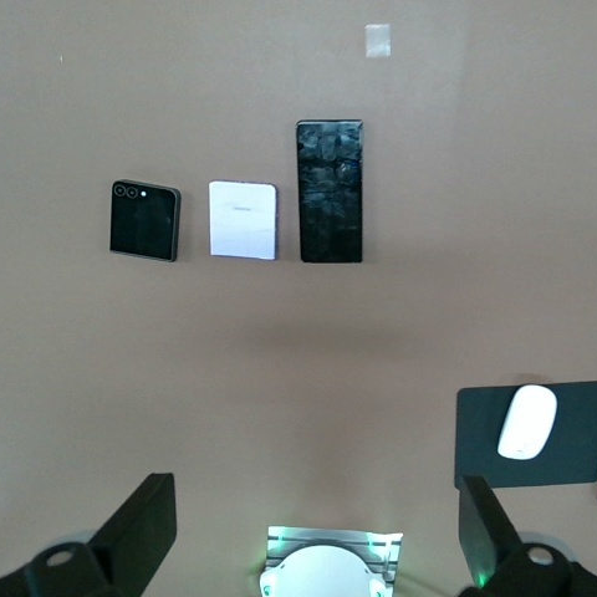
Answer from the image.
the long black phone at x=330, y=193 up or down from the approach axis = up
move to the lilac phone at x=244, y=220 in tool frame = left by 4.3 in / up by 4.8 in / forward by 15.6 in
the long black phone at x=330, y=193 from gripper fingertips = 16.4 in
